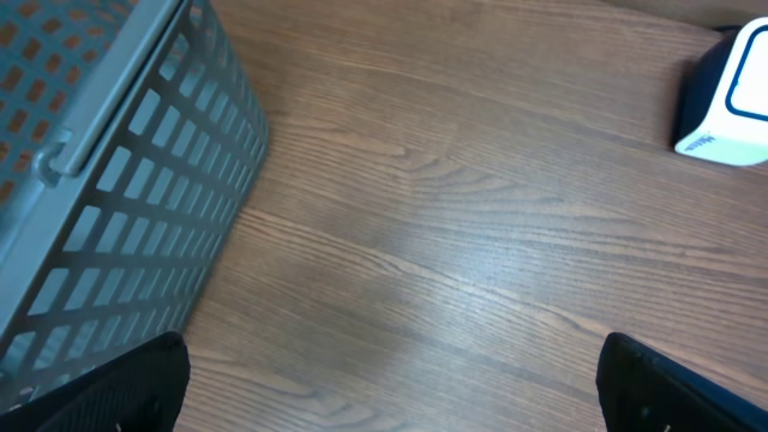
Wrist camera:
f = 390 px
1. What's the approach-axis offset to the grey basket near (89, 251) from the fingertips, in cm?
~11.6 cm.
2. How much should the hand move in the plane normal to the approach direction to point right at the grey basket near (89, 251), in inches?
Left 6.6 in and down 1.6 in.
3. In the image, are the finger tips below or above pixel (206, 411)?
Above.
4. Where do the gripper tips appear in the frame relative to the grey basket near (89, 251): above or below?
Below.
